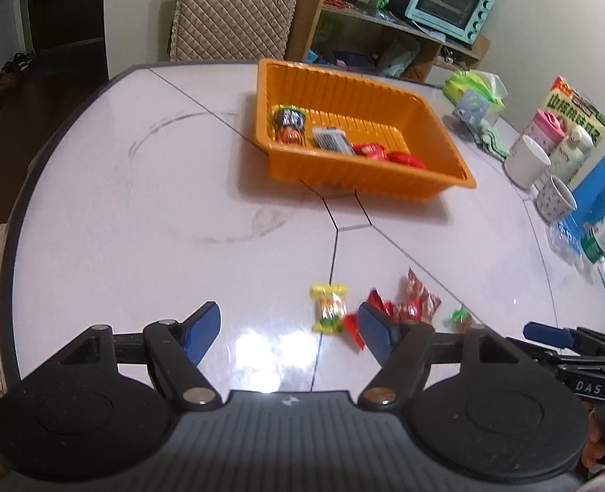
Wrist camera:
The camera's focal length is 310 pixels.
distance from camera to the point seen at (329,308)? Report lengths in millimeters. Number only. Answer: 261
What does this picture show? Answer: A black gripper with blue fingertips reaches over a white table where small wrapped items lie near an orange plastic tray holding a few more, with cups and other household things at the right edge.
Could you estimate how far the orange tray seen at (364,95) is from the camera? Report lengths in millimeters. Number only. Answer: 431
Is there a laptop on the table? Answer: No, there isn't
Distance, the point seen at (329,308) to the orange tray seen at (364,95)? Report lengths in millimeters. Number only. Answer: 341
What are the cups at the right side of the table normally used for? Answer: Holding drinks
